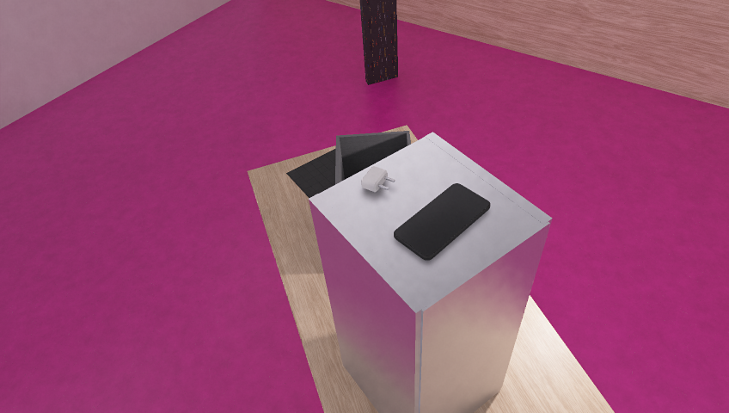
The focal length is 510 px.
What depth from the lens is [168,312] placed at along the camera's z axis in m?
2.333

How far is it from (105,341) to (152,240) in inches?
22.56

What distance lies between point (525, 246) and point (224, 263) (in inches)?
79.79

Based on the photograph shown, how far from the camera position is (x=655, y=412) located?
1892 millimetres

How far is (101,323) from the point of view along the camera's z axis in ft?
7.594

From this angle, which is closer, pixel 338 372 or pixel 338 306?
pixel 338 306

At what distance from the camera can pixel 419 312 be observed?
0.632 m

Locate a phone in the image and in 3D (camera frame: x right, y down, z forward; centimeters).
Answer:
(441, 221), at (10.8, 2.1, 71.7)

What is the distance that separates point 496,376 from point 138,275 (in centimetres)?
200.4

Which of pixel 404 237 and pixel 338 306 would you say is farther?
pixel 338 306

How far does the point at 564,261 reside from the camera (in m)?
2.385

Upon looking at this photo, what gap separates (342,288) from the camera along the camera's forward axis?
33.77 inches

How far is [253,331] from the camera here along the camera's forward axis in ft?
7.337

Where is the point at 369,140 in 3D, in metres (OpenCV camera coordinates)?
(0.013, -0.180, 1.403)

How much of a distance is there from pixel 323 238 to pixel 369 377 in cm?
35.3

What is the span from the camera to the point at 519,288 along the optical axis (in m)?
0.796

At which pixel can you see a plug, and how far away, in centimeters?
(375, 179), 76.8 centimeters

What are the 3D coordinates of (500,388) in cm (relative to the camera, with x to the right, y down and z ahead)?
(29.3, 39.1, 110.0)
